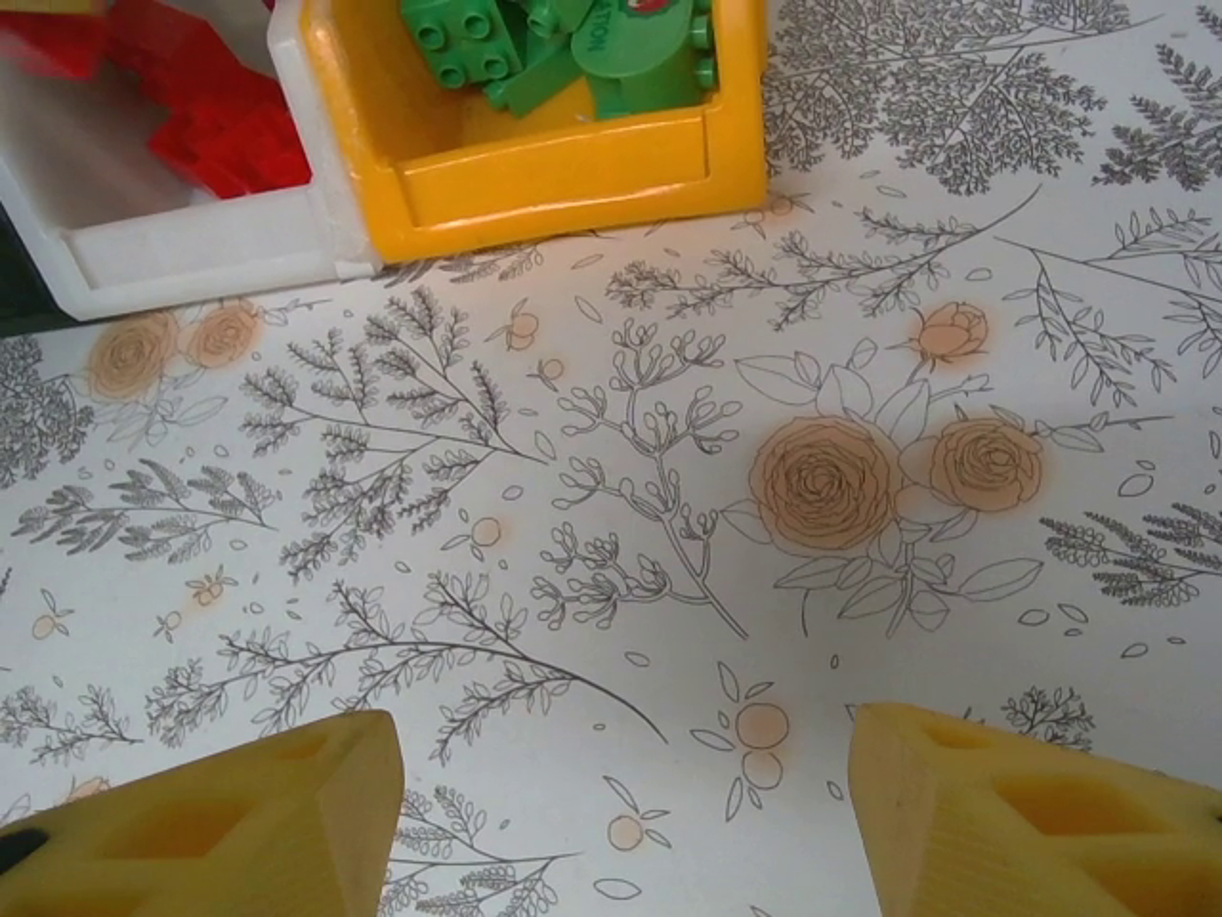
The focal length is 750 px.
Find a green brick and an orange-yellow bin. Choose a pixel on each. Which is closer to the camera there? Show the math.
Green brick: at (468, 39), depth ≈ 24.4 cm
Orange-yellow bin: at (451, 172), depth ≈ 21.5 cm
Depths: 21.5 < 24.4
Closer to the camera: orange-yellow bin
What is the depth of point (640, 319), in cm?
23.4
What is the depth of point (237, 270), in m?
0.239
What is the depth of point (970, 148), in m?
0.228
